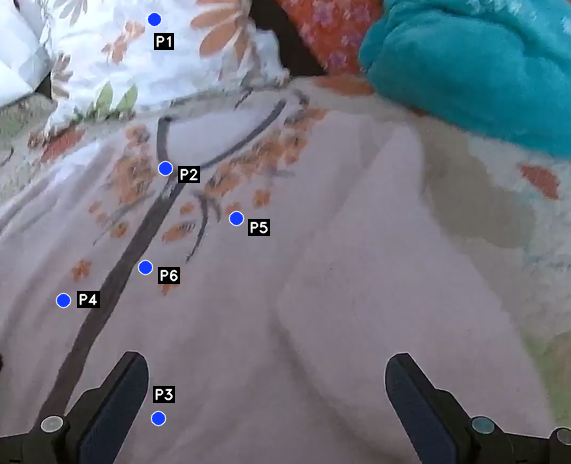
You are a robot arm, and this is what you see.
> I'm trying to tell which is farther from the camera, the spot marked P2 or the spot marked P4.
The spot marked P2.
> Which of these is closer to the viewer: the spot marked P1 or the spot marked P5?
The spot marked P5.
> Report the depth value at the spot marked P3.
Roughly 14.6 centimetres.
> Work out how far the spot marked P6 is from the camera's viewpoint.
Roughly 22.6 centimetres.
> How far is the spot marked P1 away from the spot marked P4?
Roughly 42.3 centimetres.
